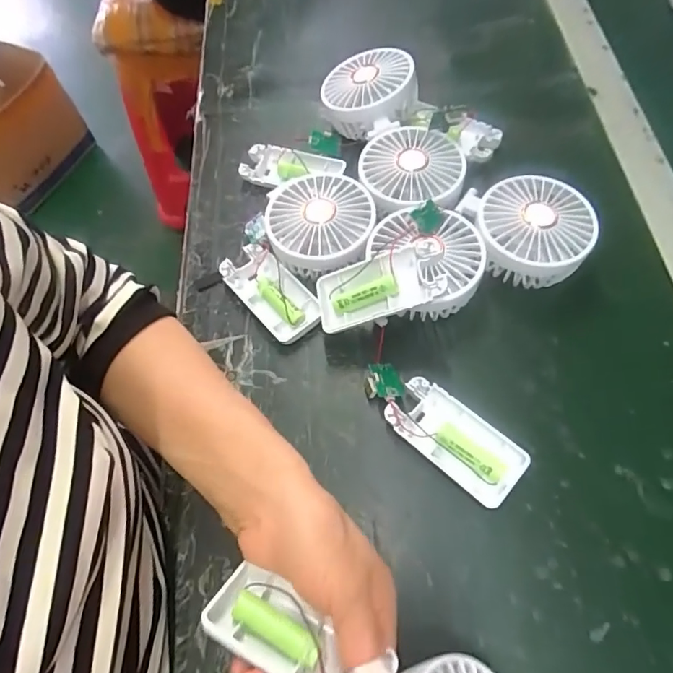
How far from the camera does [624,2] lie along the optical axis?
1.133 m

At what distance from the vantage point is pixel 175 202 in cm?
131.0

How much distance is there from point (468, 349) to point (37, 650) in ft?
0.987

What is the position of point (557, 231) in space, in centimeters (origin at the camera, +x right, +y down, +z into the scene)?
(16.4, -7.8, 36.8)

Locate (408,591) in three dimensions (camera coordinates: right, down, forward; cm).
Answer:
(4.5, 15.9, 30.9)

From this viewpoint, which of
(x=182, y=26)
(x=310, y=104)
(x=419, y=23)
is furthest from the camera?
(x=182, y=26)

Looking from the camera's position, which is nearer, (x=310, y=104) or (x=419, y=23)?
(x=310, y=104)

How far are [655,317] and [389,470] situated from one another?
234 mm

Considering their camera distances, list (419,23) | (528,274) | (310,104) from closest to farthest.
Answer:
(528,274), (310,104), (419,23)

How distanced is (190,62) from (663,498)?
107.5cm

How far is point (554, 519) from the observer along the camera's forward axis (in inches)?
12.42

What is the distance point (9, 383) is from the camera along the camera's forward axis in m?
0.213

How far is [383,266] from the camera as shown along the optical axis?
348 millimetres

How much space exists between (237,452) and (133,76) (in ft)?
3.424

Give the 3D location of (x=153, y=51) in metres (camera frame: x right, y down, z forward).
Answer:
(-0.364, -0.567, 0.986)

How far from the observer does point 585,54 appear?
522 mm

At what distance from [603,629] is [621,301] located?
0.755ft

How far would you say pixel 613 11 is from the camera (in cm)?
115.2

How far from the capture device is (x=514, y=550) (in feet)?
1.016

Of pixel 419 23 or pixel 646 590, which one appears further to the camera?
pixel 419 23

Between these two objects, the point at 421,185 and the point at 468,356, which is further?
the point at 421,185

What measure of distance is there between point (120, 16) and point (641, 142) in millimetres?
972

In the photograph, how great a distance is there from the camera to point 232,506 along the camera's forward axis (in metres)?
0.275
